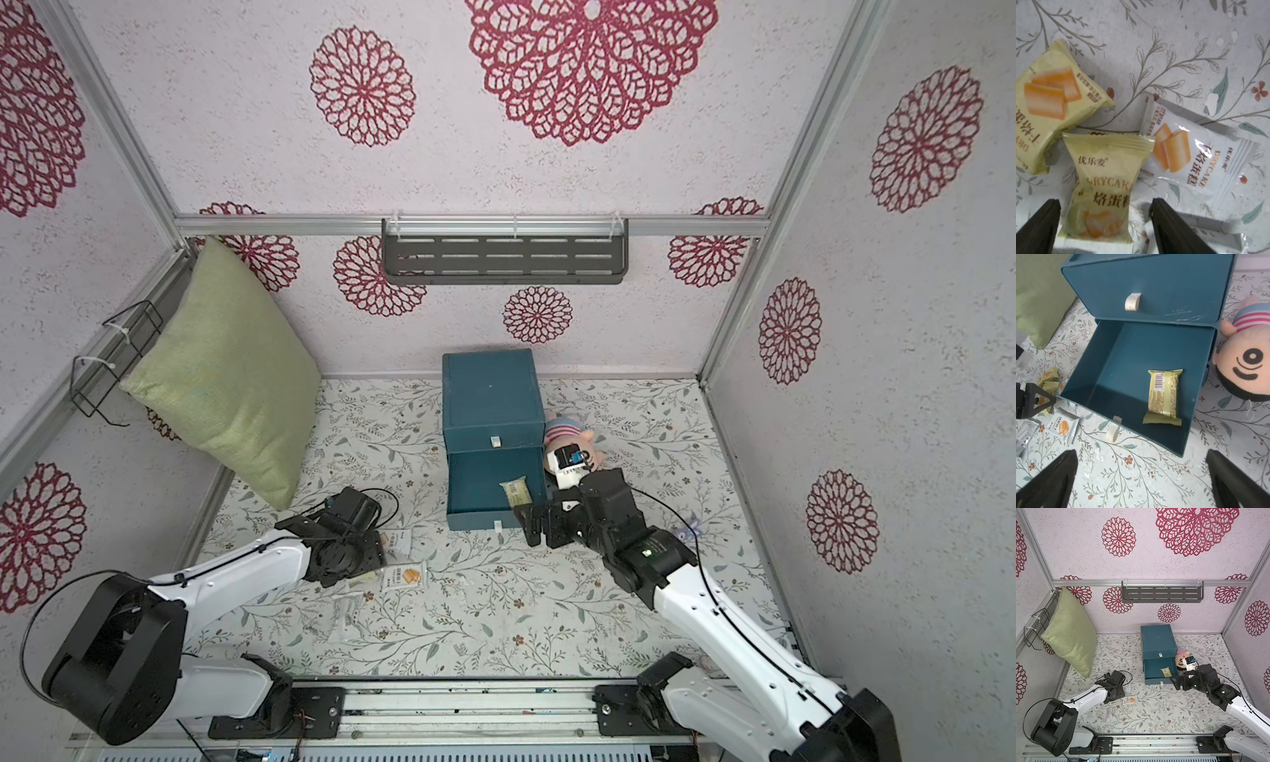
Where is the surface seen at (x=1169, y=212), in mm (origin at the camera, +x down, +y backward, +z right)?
(43, -82, 13)

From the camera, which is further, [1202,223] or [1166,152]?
[1202,223]

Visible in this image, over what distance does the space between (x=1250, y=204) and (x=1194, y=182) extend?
2.80 inches

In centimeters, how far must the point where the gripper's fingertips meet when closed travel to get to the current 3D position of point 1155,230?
3.4

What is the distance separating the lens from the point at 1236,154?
0.117 m

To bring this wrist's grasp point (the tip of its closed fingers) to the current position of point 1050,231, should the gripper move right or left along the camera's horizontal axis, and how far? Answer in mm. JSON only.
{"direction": "left", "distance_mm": 29}

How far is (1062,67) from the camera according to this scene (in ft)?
0.232

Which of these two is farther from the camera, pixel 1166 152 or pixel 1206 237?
pixel 1206 237

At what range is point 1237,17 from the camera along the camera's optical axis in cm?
12.1

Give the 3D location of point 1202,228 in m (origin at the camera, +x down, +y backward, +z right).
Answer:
(0.079, -0.135, 0.047)

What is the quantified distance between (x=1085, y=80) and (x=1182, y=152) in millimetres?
75

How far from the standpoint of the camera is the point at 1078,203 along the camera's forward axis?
0.078 meters

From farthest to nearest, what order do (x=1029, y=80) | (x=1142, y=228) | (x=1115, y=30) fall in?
(x=1142, y=228)
(x=1115, y=30)
(x=1029, y=80)

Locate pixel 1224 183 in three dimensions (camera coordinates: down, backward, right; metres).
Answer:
(0.037, -0.116, 0.054)

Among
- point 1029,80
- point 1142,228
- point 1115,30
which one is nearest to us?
point 1029,80

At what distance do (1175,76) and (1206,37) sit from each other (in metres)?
0.033

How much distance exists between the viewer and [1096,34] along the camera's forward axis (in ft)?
0.297

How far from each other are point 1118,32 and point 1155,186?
0.358 ft

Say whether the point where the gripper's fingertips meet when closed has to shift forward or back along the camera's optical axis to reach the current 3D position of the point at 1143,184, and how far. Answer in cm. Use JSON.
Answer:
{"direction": "forward", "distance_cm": 2.1}

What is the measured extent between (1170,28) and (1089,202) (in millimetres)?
119

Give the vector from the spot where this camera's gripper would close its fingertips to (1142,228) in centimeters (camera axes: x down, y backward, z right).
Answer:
(2.7, -2.5, 2.2)

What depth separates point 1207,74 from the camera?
11.9cm

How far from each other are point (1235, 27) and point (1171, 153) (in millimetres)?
99

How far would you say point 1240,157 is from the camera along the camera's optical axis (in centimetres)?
11.9

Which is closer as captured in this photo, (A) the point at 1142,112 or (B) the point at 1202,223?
(A) the point at 1142,112

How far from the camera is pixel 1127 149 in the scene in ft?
0.268

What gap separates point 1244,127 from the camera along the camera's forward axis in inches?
5.31
